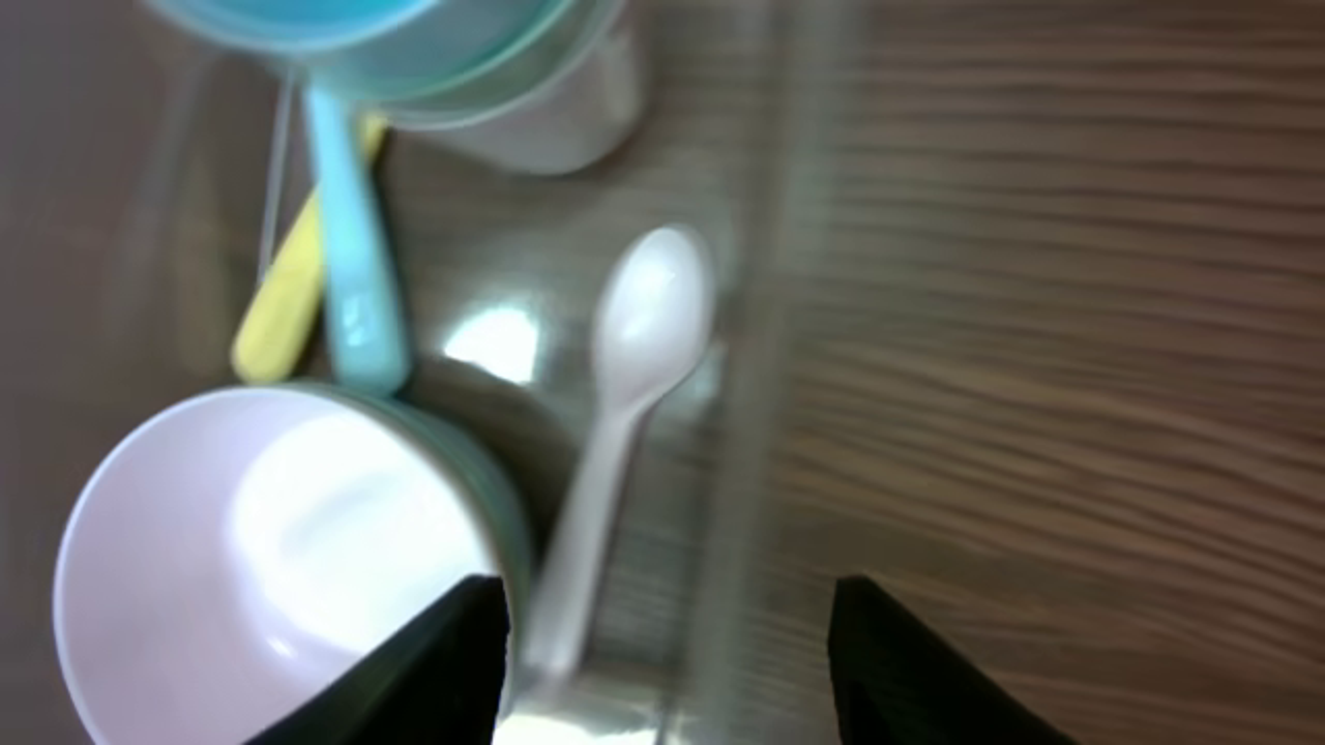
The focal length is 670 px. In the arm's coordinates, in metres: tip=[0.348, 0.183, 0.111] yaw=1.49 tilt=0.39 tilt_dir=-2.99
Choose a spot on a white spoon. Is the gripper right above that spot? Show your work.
White spoon: pixel (655, 307)
Where the gripper would land: (695, 459)
Offset right in the picture ≈ -0.013 m
Offset up in the picture ≈ 0.049 m
Picture right, in the arm's axes = (cos(yaw), sin(yaw)) = (cos(1.49), sin(1.49)) = (0.081, 0.997)
Picture up, in the arm's axes = (-sin(yaw), cos(yaw)) = (-0.997, 0.081)
Move = offset right * picture right + offset up * picture up = -0.013 * (0.081, 0.997) + 0.049 * (-0.997, 0.081) = (-0.050, -0.009) m
Target = tip + move = (0.348, 0.183) + (-0.050, -0.009) = (0.298, 0.174) m
Distance to move = sqrt((-0.050)^2 + (-0.009)^2) = 0.051 m
Lined up (within 0.02 m)? 0.051 >= 0.02, so no
